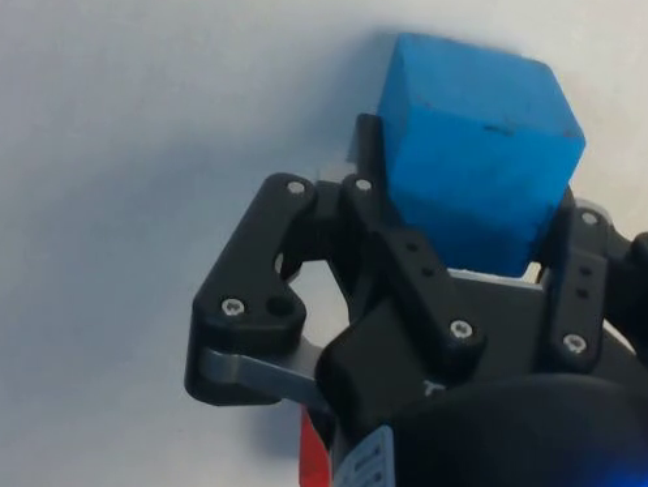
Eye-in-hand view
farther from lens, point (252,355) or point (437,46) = point (437,46)
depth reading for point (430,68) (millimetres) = 232
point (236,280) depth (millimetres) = 161
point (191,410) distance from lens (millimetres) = 362
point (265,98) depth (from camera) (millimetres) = 269
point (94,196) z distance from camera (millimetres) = 293
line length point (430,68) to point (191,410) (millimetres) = 203
